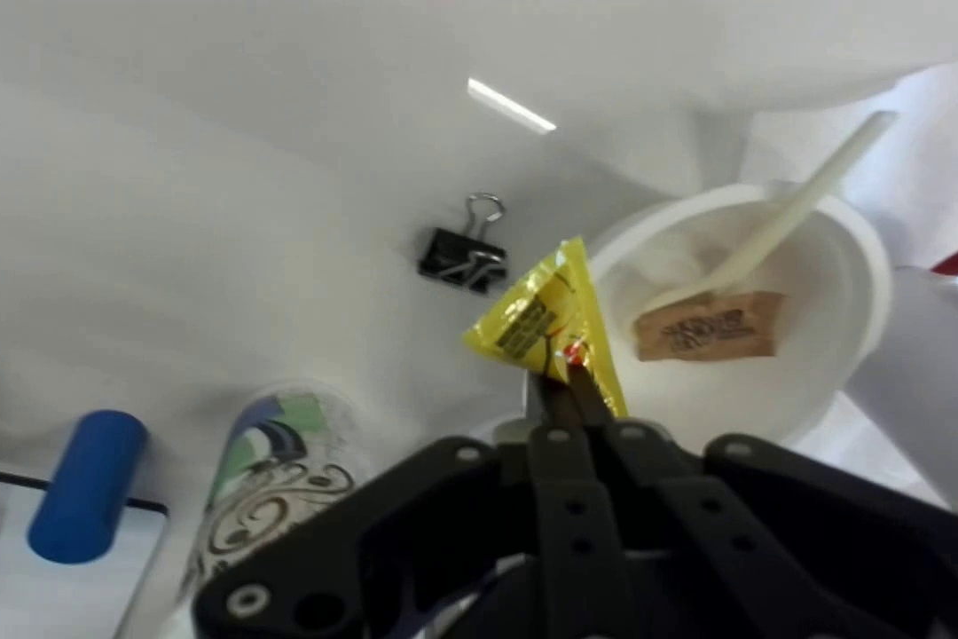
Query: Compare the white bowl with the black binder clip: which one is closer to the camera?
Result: the black binder clip
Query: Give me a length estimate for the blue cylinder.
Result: 7 centimeters
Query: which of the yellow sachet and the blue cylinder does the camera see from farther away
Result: the blue cylinder
